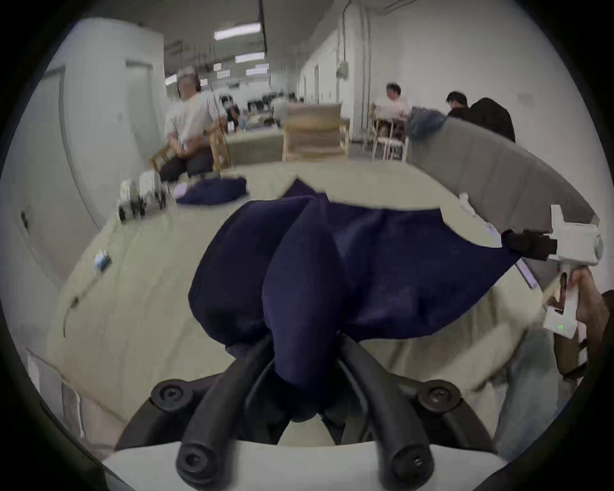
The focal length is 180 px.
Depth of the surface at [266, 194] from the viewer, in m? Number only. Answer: 0.643
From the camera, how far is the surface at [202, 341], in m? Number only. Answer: 0.263
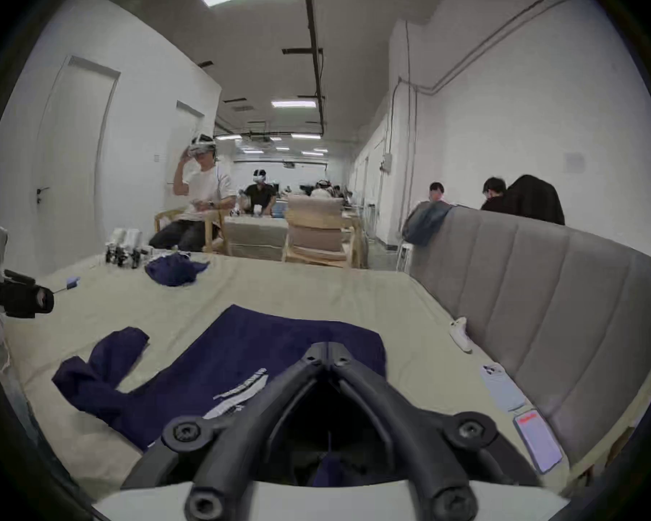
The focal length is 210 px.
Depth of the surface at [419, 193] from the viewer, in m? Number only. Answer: 3.314
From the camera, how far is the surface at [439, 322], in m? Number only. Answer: 0.594
